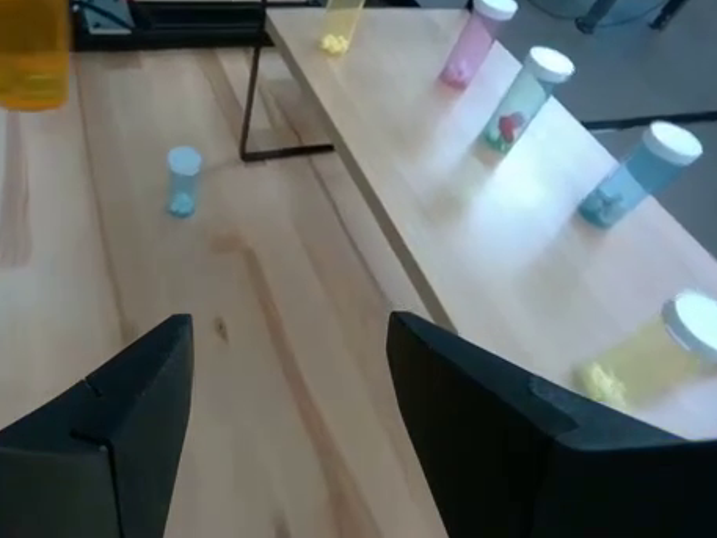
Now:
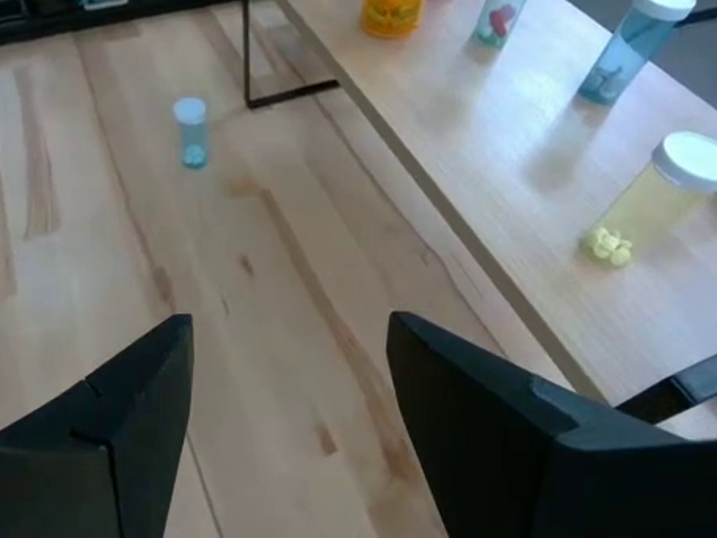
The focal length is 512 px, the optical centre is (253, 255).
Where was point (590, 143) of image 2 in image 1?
[587, 268]
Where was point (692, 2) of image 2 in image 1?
[698, 148]
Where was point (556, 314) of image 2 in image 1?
hidden
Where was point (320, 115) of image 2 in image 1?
[313, 178]
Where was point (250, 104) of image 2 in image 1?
[244, 157]
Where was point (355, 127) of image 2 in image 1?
[346, 196]
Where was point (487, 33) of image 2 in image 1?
[494, 136]
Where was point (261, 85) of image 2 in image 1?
[257, 139]
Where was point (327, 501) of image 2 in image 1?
out of view
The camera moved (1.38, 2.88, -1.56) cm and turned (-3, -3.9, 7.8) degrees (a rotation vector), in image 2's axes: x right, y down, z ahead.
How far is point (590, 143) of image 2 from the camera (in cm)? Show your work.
Match in image 1: (587, 268)
Lens distortion: small
Corrected for the turn = (587, 268) rotated by (3, 3.9, -7.8) degrees = (637, 191)
Parallax in y = 191 - 143 = 48 px
Pixels from centre = 191 - 255 = -64 px
Depth = (focal length · move down - pixels from centre · move ahead) / parallax = (512 · 2.88 - (-64) · (-1.56)) / 48 = (1474.56 - 99.84) / 48 = 1374.72 / 48 = 28.6 cm
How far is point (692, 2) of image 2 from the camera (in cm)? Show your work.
Match in image 1: (698, 148)
Lens distortion: small
Corrected for the turn = (698, 148) rotated by (3, 3.9, -7.8) degrees = (749, 45)
Parallax in x = 749 - 692 = 57 px
Pixels from centre = 749 - 253 = 496 px
Depth = (focal length · move right - pixels from centre · move ahead) / parallax = (512 · 1.38 - 496 · (-1.56)) / 57 = (706.56 - (-773.76)) / 57 = 1480.32 / 57 = 26.0 cm
